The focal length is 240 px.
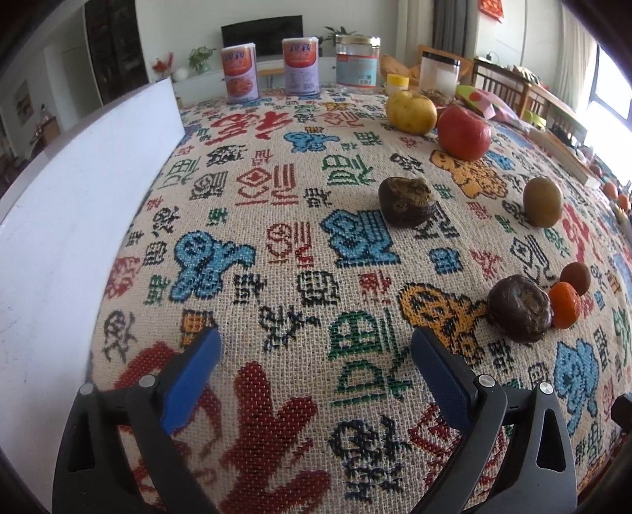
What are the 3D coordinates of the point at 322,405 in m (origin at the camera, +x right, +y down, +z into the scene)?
(0.004, 0.063, 0.094)

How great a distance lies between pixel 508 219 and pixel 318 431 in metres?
0.220

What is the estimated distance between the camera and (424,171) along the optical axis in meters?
0.203

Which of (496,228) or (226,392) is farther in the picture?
(496,228)

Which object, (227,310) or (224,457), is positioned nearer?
(224,457)

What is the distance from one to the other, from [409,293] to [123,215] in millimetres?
232

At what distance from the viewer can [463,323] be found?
0.113 meters

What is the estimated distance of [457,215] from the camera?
0.545 feet

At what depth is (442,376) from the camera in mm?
76

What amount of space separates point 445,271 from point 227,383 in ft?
0.451

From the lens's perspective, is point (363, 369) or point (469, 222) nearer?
point (363, 369)

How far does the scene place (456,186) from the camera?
0.625ft

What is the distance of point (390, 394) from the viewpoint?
0.095 meters

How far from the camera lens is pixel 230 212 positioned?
17.2 cm

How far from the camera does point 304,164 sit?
210 mm

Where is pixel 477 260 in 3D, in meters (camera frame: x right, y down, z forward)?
(0.111, -0.001, 0.138)

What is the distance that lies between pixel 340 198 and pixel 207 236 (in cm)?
10.0
